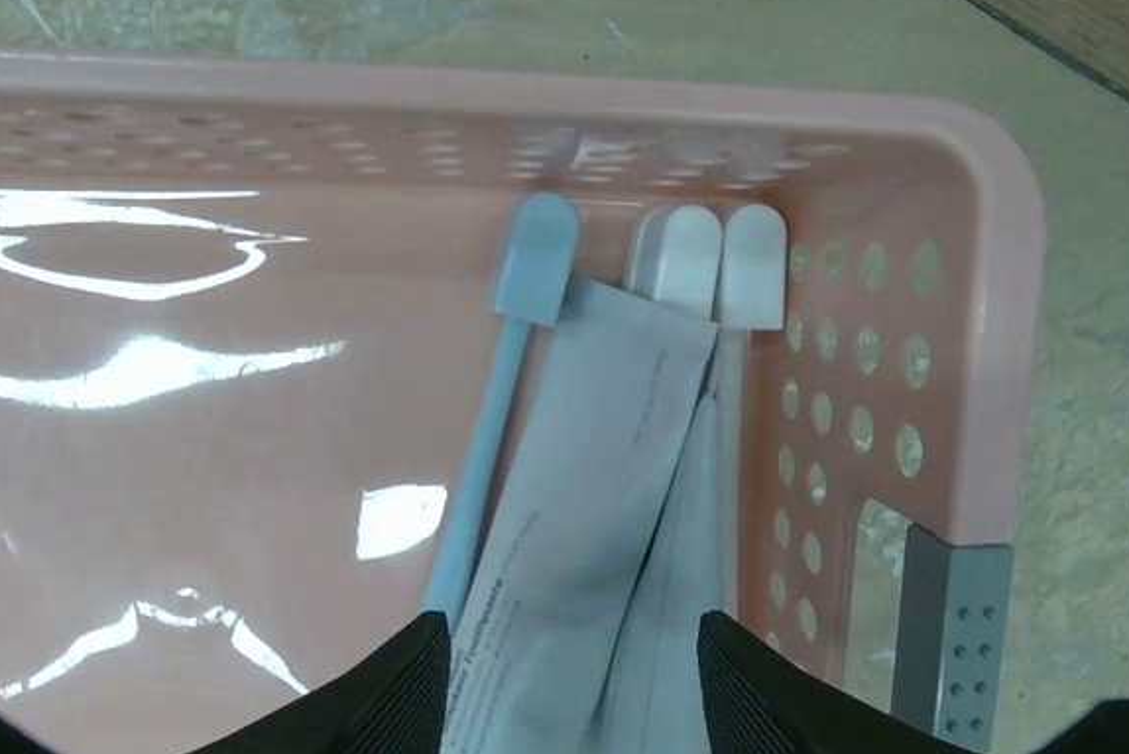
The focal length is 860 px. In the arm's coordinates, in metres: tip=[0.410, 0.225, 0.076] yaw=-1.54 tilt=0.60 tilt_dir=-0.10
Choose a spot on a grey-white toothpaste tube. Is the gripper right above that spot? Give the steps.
Grey-white toothpaste tube: at (587, 495)
Going straight down, the gripper lands at: (563, 560)
Offset right in the image ≈ 0.005 m
Offset up in the image ≈ 0.012 m
Image right, in the arm's axes = (cos(yaw), sin(yaw)) = (cos(-1.54), sin(-1.54)) = (0.031, -1.000)
Image up, in the arm's axes = (-sin(yaw), cos(yaw)) = (1.000, 0.031)
Move = offset right * image right + offset up * image up = 0.005 * (0.031, -1.000) + 0.012 * (1.000, 0.031) = (0.012, -0.005) m
New position = tip + move = (0.410, 0.225) + (0.012, -0.005) = (0.422, 0.220) m
Distance to move = sqrt(0.012^2 + (-0.005)^2) = 0.013 m
Lined up (within 0.02 m)? 0.013 < 0.02, so yes
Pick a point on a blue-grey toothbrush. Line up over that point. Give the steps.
Blue-grey toothbrush: at (500, 377)
Going straight down, the gripper lands at: (563, 560)
Offset right in the image ≈ -0.012 m
Offset up in the image ≈ 0.035 m
Image right, in the arm's axes = (cos(yaw), sin(yaw)) = (cos(-1.54), sin(-1.54)) = (0.031, -1.000)
Image up, in the arm's axes = (-sin(yaw), cos(yaw)) = (1.000, 0.031)
Move = offset right * image right + offset up * image up = -0.012 * (0.031, -1.000) + 0.035 * (1.000, 0.031) = (0.035, 0.013) m
New position = tip + move = (0.410, 0.225) + (0.035, 0.013) = (0.445, 0.238) m
Distance to move = sqrt(0.035^2 + 0.013^2) = 0.037 m
Already lined up (within 0.02 m)? 0.037 >= 0.02, so no
